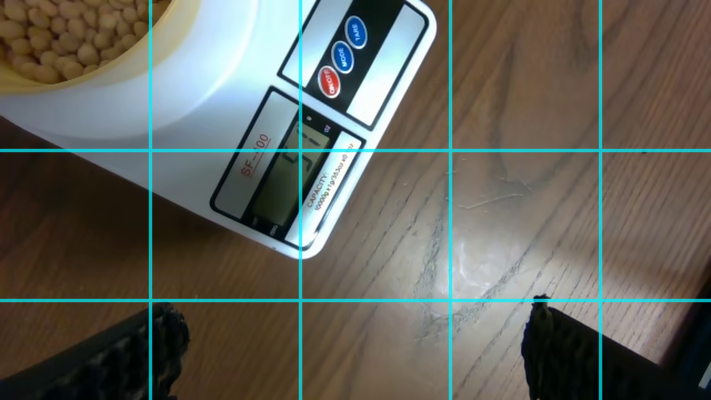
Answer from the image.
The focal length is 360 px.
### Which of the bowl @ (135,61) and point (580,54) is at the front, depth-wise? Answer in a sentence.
In this photo, of the bowl @ (135,61) and point (580,54), the one closer to the camera is the bowl @ (135,61).

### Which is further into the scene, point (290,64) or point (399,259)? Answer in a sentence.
Between point (290,64) and point (399,259), the more distant from the lens is point (399,259).

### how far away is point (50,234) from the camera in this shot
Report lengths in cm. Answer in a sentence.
From where the picture was taken, point (50,234) is about 18.9 cm away.

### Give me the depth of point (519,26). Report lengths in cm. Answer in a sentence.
The distance between the camera and point (519,26) comes out to 21.4 cm.

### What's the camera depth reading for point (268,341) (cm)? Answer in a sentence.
Seen from the camera, point (268,341) lies at a depth of 20.9 cm.

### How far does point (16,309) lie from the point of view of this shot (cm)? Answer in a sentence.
Point (16,309) is at a depth of 18.9 cm.

